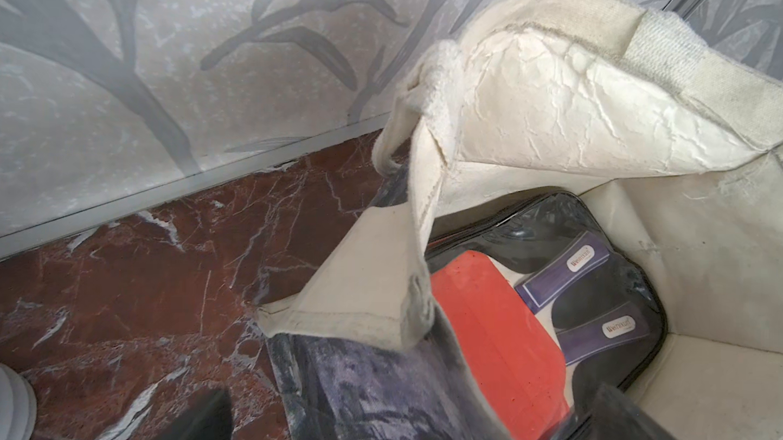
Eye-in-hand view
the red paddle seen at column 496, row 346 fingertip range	21.6 cm
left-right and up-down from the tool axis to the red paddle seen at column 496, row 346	6.8 cm right and 14.0 cm down
